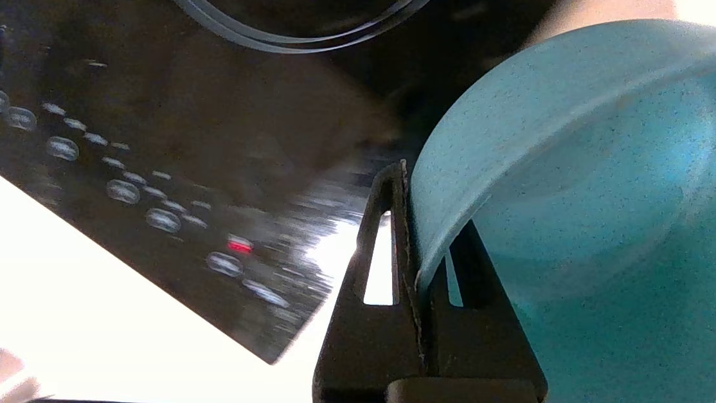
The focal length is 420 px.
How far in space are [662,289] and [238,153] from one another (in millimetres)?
222

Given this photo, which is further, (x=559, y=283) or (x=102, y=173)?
(x=102, y=173)

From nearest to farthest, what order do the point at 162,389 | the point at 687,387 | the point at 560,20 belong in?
the point at 687,387
the point at 560,20
the point at 162,389

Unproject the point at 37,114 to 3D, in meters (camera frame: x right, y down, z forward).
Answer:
(-0.207, -0.057, 0.271)

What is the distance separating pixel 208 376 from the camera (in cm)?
29.6

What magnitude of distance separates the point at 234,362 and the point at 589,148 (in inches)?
10.18

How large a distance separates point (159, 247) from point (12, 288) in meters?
0.127

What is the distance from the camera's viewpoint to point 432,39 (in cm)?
23.2

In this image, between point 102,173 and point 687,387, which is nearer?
point 687,387

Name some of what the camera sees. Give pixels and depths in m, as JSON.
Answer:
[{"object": "teal bowl", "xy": [598, 218], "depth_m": 0.148}]

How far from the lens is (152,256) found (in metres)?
0.280

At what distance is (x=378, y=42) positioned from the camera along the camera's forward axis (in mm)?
235

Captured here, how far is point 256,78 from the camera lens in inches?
9.75

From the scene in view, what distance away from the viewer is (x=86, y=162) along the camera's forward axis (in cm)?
27.2

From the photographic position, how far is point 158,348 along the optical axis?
295 mm

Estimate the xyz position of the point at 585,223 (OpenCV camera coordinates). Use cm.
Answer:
(8.3, 0.8, 14.9)

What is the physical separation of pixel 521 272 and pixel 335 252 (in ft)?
0.429

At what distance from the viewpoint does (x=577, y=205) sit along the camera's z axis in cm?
14.6
